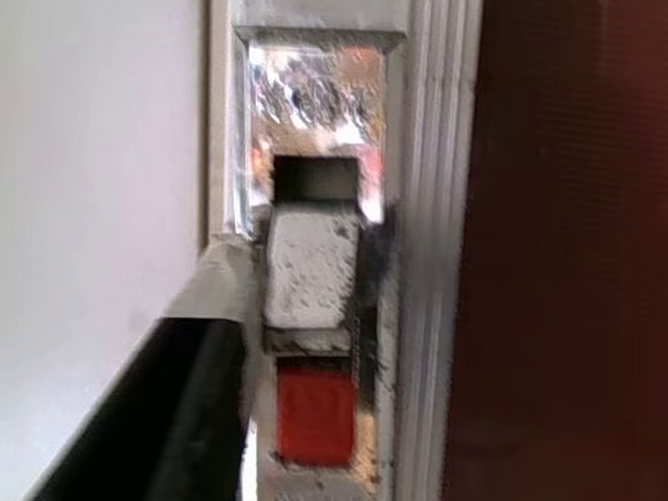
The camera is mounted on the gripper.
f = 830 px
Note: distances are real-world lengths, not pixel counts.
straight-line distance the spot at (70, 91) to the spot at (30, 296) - 4.7 inches
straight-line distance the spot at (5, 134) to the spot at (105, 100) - 2.5 inches
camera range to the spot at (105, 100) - 18.1 inches
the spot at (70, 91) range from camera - 18.3 inches
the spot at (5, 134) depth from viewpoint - 19.0 inches
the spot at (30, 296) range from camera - 19.7 inches
